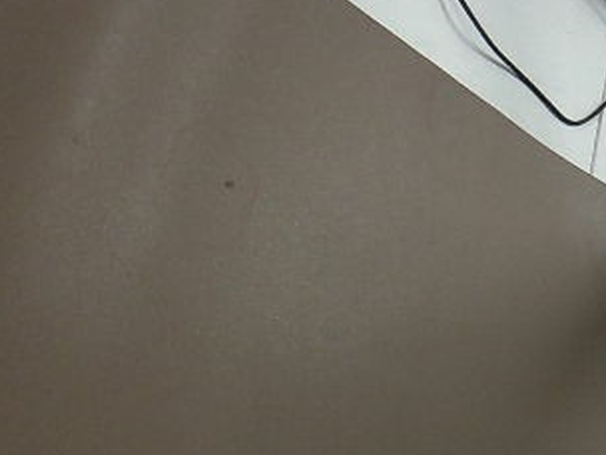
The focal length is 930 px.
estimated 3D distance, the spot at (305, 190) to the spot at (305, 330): 60 millimetres.
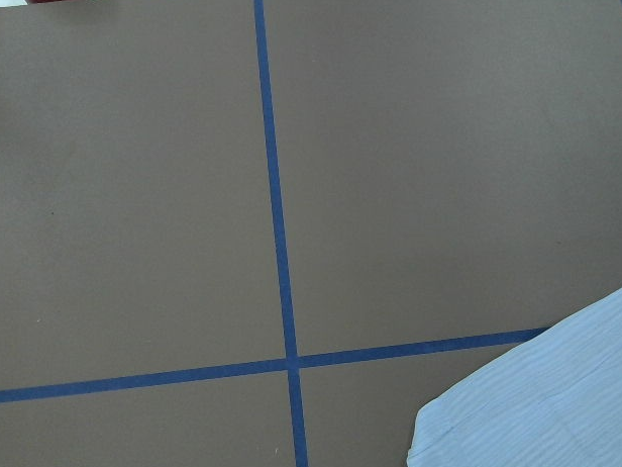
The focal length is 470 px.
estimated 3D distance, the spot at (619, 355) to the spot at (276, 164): 353 millimetres.
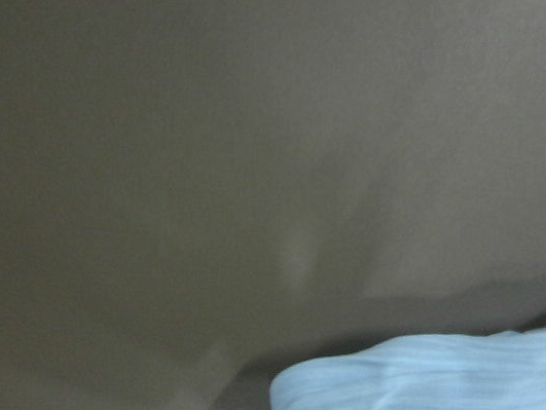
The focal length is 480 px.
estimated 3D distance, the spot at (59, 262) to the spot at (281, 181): 65 millimetres.
